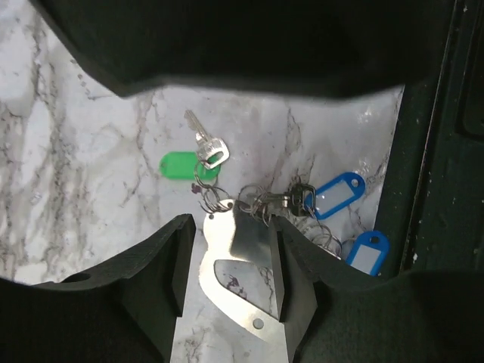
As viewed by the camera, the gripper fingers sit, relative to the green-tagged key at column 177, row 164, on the right.
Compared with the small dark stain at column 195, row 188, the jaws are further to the right in the image.
